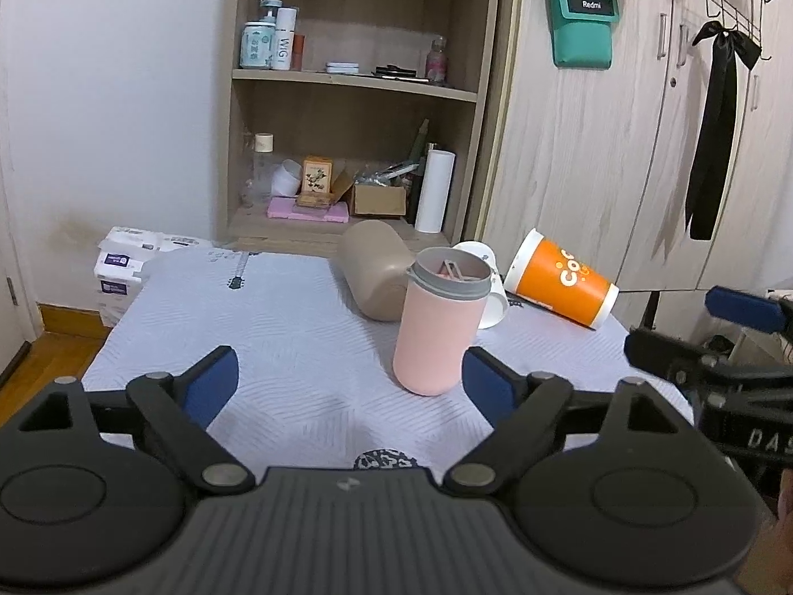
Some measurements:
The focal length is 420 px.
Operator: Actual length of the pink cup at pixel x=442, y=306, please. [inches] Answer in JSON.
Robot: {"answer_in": 4.7}
